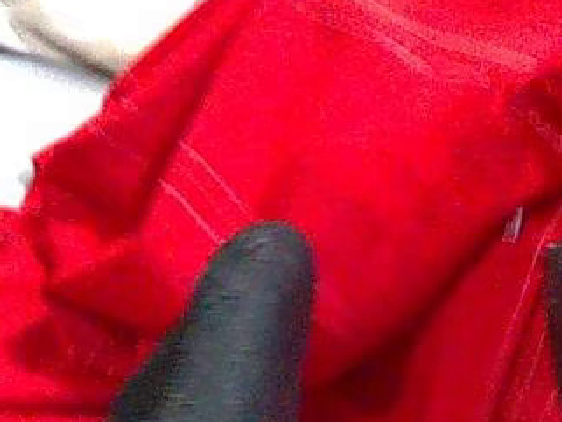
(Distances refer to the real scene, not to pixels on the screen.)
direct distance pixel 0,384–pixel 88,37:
30.8 centimeters.
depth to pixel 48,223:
27.7 centimeters.
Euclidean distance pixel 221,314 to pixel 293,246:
2.3 centimeters.
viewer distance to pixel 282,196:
19.4 centimeters.
